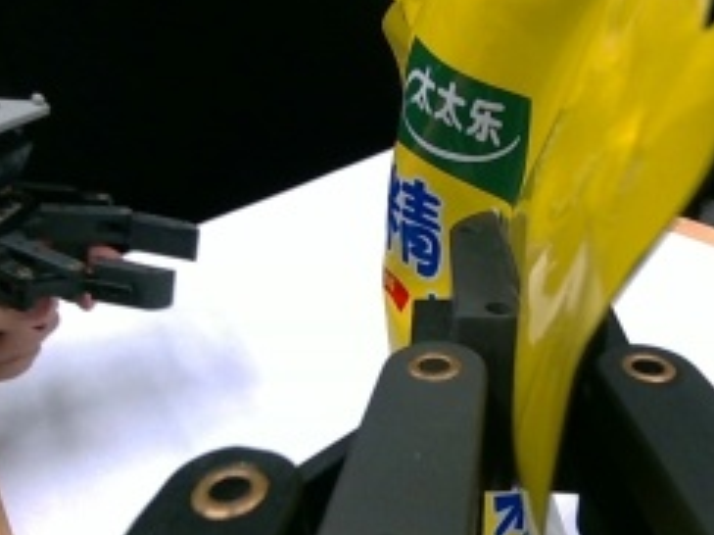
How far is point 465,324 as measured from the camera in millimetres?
83

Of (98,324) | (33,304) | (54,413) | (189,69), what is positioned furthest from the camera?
(189,69)

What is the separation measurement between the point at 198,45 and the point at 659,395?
1.215m

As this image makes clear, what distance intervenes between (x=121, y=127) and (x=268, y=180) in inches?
11.49

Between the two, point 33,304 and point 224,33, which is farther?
point 224,33

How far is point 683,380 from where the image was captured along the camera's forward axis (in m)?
0.067

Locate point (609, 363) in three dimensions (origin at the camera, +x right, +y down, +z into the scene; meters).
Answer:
(0.029, 0.011, 0.071)

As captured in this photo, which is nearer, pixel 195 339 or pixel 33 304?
pixel 33 304

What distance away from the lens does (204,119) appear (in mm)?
1219

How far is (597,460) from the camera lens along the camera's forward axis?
0.234ft

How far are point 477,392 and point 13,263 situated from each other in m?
0.324

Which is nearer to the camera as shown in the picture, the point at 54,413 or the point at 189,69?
the point at 54,413

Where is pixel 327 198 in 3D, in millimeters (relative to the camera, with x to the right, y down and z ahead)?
(-28, -72, 676)

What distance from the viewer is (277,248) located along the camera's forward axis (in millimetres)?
604

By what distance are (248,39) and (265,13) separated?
60 mm

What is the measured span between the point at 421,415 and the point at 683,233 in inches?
20.33

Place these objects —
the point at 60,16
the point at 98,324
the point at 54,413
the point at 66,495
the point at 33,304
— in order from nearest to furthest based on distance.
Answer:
the point at 33,304
the point at 66,495
the point at 54,413
the point at 98,324
the point at 60,16

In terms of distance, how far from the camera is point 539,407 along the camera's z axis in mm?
77

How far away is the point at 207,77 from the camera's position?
119.4 centimetres

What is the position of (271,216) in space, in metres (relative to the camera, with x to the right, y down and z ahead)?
(-0.083, -0.052, 0.661)

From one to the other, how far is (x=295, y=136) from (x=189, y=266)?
0.766 metres

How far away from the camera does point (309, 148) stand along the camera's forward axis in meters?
1.347

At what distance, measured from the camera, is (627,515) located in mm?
65
